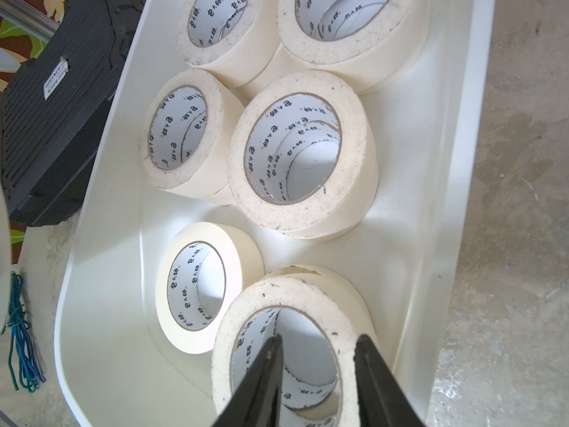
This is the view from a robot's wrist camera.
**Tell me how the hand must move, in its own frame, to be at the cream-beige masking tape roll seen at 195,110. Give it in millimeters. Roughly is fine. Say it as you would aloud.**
Left by one hundred thirty-eight millimetres / up by sixty-four millimetres / forward by two hundred twenty-five millimetres

